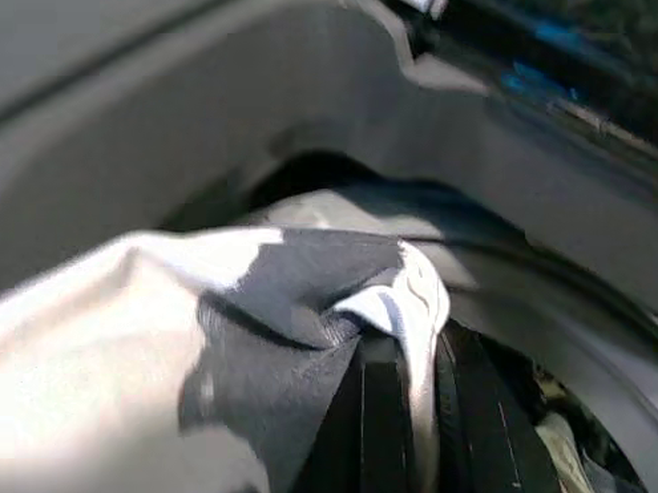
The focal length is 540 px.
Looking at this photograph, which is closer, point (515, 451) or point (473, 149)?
point (515, 451)

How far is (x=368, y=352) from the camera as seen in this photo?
88mm

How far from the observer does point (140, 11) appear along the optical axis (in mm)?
176

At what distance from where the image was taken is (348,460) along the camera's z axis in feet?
0.228

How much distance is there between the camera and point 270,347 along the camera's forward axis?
109mm

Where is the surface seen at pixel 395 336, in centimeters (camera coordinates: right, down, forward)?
(1.1, 1.5, 9.1)

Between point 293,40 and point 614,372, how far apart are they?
25.3 centimetres

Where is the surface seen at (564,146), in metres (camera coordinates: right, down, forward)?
(0.099, -0.042, 0.223)

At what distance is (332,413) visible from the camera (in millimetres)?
77

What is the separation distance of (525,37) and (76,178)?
7.24 inches

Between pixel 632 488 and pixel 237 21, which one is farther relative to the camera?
pixel 632 488

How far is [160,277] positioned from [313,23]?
14.3cm

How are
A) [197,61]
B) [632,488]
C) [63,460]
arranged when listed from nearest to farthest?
[63,460] → [197,61] → [632,488]

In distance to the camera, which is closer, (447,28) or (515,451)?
(515,451)

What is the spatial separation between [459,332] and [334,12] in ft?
0.561

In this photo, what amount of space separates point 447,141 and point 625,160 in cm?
7.6

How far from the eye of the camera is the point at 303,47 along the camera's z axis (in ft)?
0.711

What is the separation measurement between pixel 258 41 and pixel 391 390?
15.9cm

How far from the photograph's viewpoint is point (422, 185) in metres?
0.268

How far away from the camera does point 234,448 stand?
0.323 feet

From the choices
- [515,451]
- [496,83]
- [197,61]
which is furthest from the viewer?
[496,83]

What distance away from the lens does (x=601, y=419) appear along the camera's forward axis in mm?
321

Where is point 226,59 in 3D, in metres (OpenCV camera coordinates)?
(-0.036, -0.065, 0.191)
